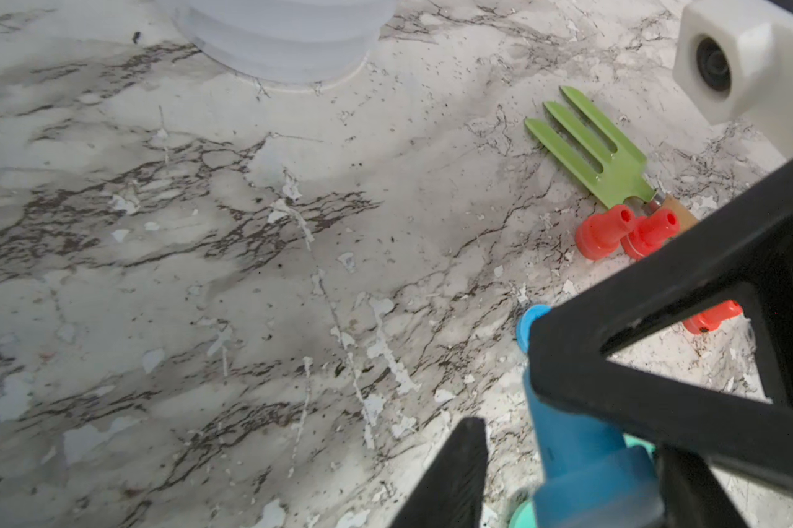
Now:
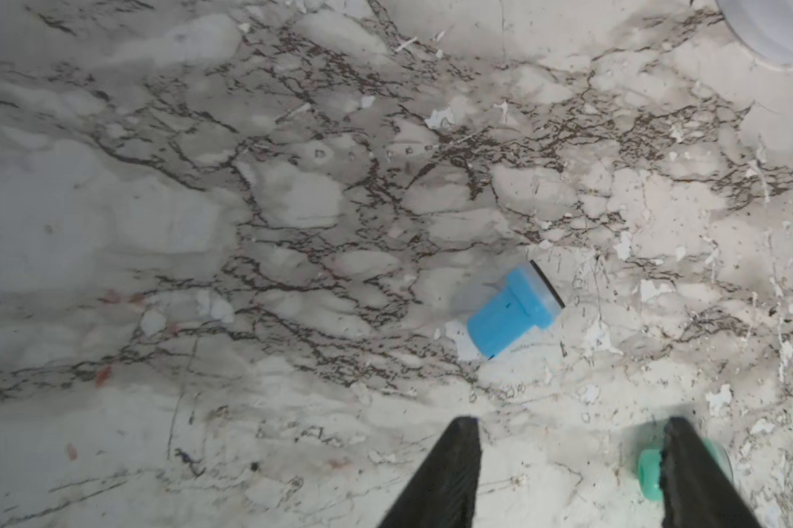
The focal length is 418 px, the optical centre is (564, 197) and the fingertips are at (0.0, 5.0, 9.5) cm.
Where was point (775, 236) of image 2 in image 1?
[330, 276]
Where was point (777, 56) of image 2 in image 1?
[296, 77]
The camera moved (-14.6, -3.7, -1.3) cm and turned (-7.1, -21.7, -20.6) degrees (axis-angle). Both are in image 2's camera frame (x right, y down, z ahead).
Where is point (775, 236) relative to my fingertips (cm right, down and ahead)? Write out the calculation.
In image 1: (330, 276)
Lens distortion: small
Without the rotation = (330, 276) rotated by (7.1, 21.7, 20.6) degrees = (505, 168)
Disparity in x = 505 - 775 = -270 px
Pixels from centre = 505 - 564 = -59 px
Depth = (focal length * move right - pixels from centre * move ahead) / disparity = (418 * (-14.6) - (-59) * (-1.3)) / (-270) = (-6102.8 - 76.7) / (-270) = -6179.5 / (-270) = 22.9 cm
Right of the camera = (x - centre x) * depth / focal length = (775 - 564) * 22.9 / 418 = 11.6 cm
Down from the camera = (y - centre y) * depth / focal length = (236 - 197) * 22.9 / 418 = 2.1 cm
From the fingertips = (right, down, depth) - fingertips = (11.6, 2.1, 22.9) - (0.0, 5.0, 9.5) = (11.6, -2.9, 13.4) cm
If I closed now, would that point be between the fingertips? no
